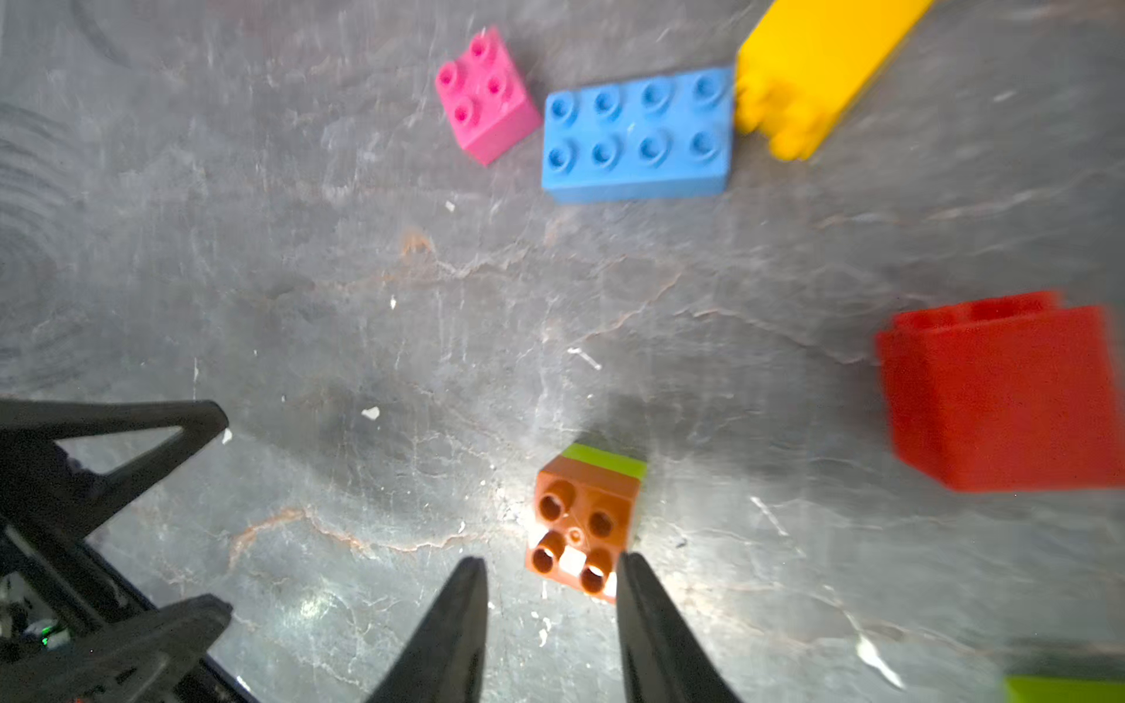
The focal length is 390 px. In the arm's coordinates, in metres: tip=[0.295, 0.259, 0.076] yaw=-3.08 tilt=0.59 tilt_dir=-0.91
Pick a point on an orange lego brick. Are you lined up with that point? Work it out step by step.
Orange lego brick: pixel (587, 491)
Going straight down, the gripper lands at: (583, 531)
Gap right in the picture ≈ 0.001 m
Gap up in the picture ≈ 0.010 m
Picture right, in the arm's axes = (cos(yaw), sin(yaw)) = (cos(-3.08), sin(-3.08)) = (-0.998, -0.062)
Picture up, in the arm's axes = (-sin(yaw), cos(yaw)) = (0.062, -0.998)
Move = gap right × picture right + gap up × picture up = 0.001 × (-0.998, -0.062) + 0.010 × (0.062, -0.998) = (0.000, -0.010) m
Target = tip + move = (0.295, 0.259) + (0.000, -0.010) = (0.295, 0.249) m
Distance to move = √(0.000² + (-0.010)²) = 0.010 m
Lined up (within 0.02 m)? 0.010 < 0.02, so yes
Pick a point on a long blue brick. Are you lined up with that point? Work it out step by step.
Long blue brick: pixel (638, 137)
Going straight down, the gripper lands at: (583, 531)
Gap right in the picture ≈ 0.013 m
Gap up in the picture ≈ 0.119 m
Picture right, in the arm's axes = (cos(yaw), sin(yaw)) = (cos(-3.08), sin(-3.08)) = (-0.998, -0.062)
Picture up, in the arm's axes = (-sin(yaw), cos(yaw)) = (0.062, -0.998)
Move = gap right × picture right + gap up × picture up = 0.013 × (-0.998, -0.062) + 0.119 × (0.062, -0.998) = (-0.006, -0.120) m
Target = tip + move = (0.295, 0.259) + (-0.006, -0.120) = (0.289, 0.139) m
Distance to move = √((-0.006)² + (-0.120)²) = 0.120 m
Lined up (within 0.02 m)? 0.120 ≥ 0.02, so no
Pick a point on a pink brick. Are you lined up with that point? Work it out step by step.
Pink brick: pixel (494, 115)
Going straight down, the gripper lands at: (583, 531)
Gap right in the picture ≈ -0.043 m
Gap up in the picture ≈ 0.137 m
Picture right, in the arm's axes = (cos(yaw), sin(yaw)) = (cos(-3.08), sin(-3.08)) = (-0.998, -0.062)
Picture up, in the arm's axes = (-sin(yaw), cos(yaw)) = (0.062, -0.998)
Move = gap right × picture right + gap up × picture up = -0.043 × (-0.998, -0.062) + 0.137 × (0.062, -0.998) = (0.051, -0.134) m
Target = tip + move = (0.295, 0.259) + (0.051, -0.134) = (0.346, 0.125) m
Distance to move = √(0.051² + (-0.134)²) = 0.143 m
Lined up (within 0.02 m)? 0.143 ≥ 0.02, so no
